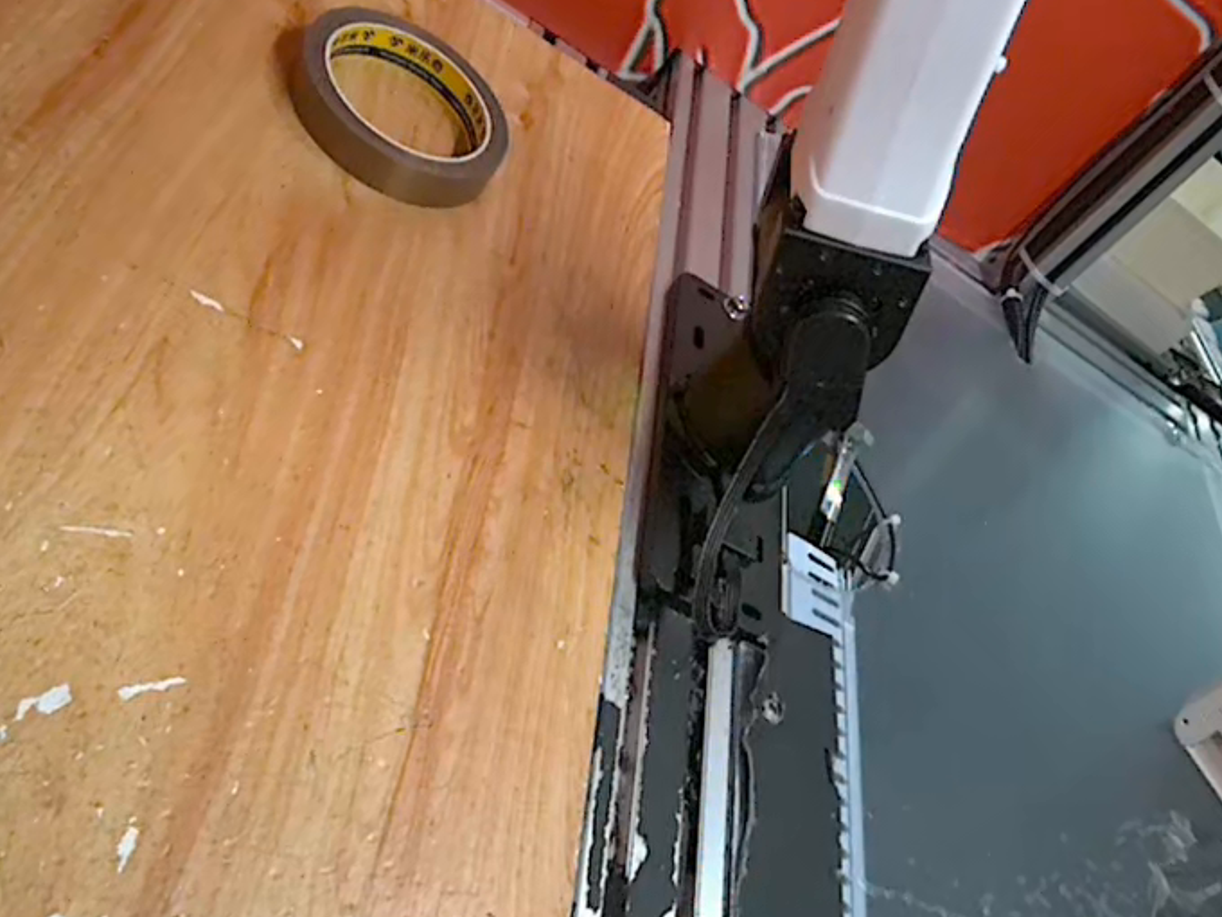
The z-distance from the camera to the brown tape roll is 53 cm.
